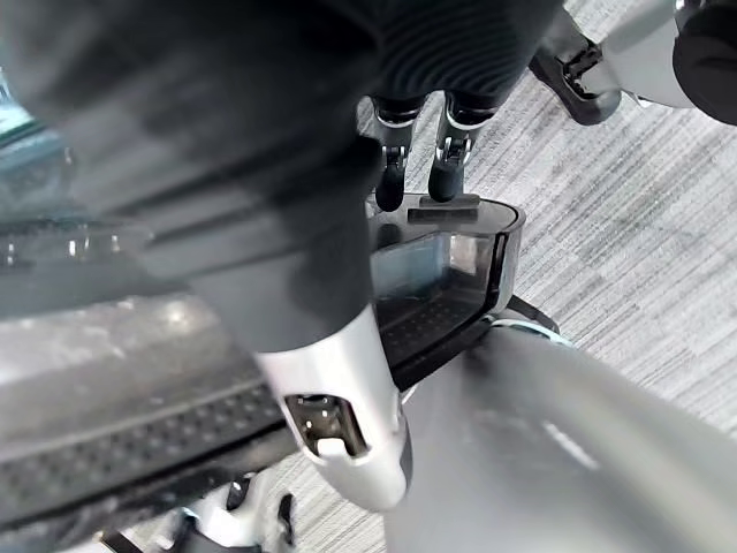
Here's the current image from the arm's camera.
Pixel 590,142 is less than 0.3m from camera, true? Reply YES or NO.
NO
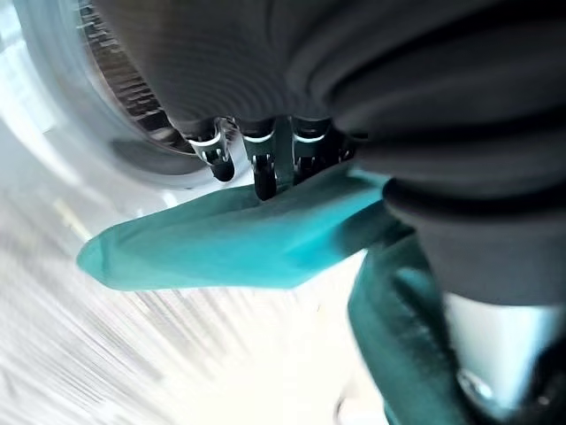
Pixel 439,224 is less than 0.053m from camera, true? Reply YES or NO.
NO
